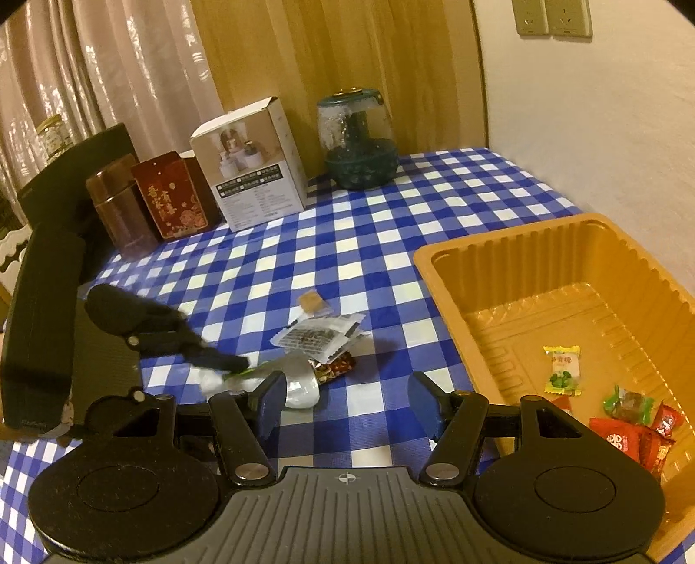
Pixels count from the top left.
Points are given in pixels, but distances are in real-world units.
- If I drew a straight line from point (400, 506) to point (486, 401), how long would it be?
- Roughly 5cm in a straight line.
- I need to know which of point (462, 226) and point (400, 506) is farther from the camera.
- It's point (462, 226).
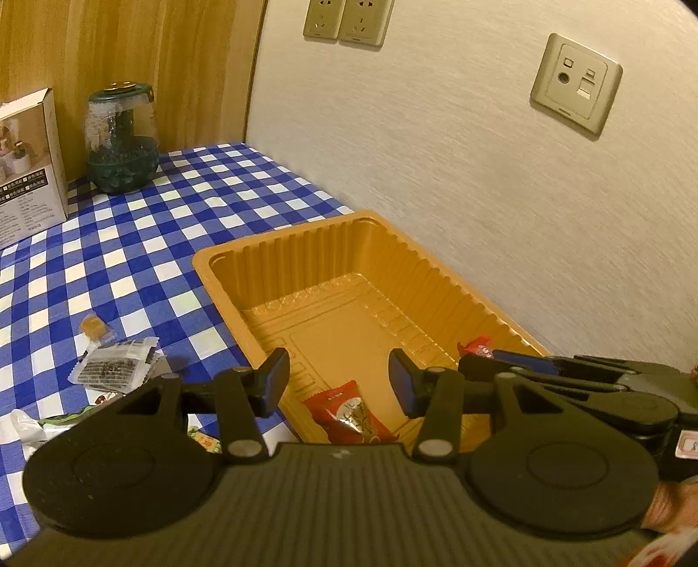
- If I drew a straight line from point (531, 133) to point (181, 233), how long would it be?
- Roughly 43cm in a straight line.
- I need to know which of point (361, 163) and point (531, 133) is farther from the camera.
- It's point (361, 163).
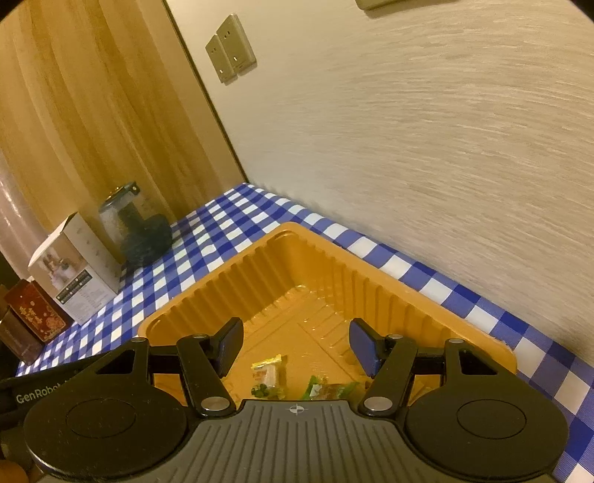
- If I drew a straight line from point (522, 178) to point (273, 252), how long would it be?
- Roughly 26cm in a straight line.
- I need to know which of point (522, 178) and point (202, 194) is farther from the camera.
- It's point (202, 194).
